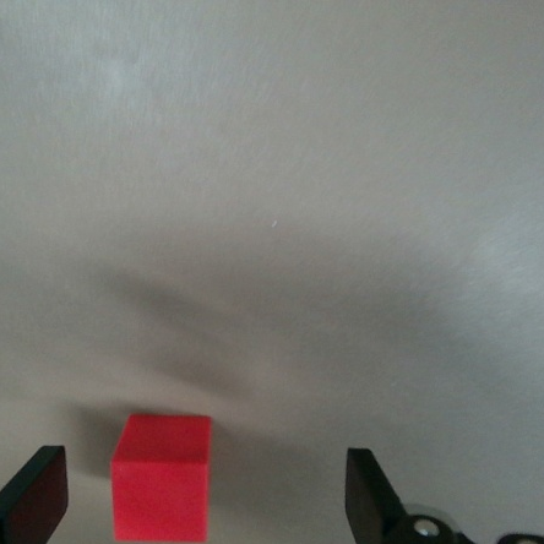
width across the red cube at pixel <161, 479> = 33 mm
